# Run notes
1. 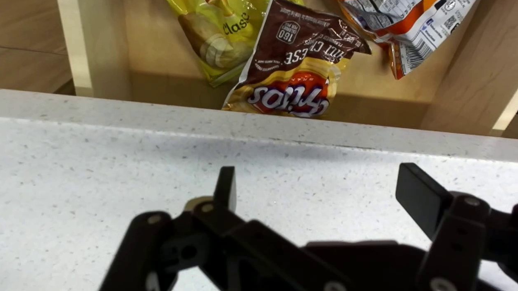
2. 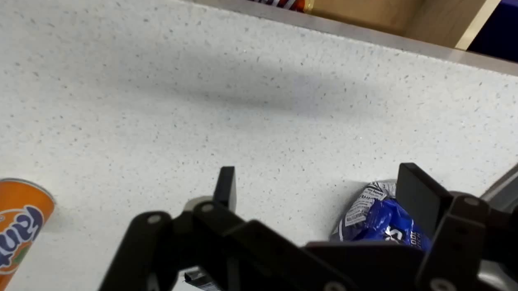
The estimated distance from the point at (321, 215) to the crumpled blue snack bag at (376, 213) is 8 centimeters.
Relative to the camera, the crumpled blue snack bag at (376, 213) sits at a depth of 27 centimeters.
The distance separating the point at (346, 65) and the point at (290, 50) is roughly 4 centimeters.
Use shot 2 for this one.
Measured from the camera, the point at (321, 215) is 34 centimeters away.
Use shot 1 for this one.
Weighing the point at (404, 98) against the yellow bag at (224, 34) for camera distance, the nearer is the yellow bag at (224, 34).
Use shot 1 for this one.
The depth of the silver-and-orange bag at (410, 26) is 26 centimeters.
